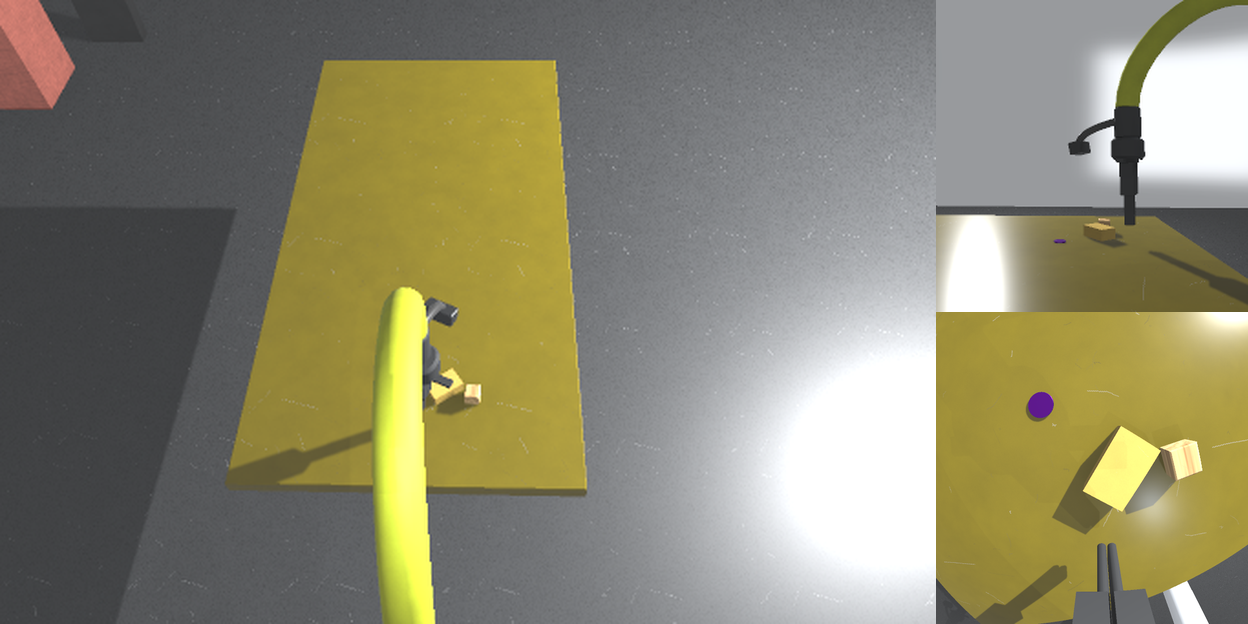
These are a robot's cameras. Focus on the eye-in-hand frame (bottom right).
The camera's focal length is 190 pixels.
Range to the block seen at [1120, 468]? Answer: Depth: 14.1 cm.
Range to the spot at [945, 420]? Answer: Depth: 15.6 cm.
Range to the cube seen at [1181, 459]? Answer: Depth: 13.4 cm.
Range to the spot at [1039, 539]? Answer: Depth: 18.1 cm.
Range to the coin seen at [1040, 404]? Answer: Depth: 15.0 cm.
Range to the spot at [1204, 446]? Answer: Depth: 15.6 cm.
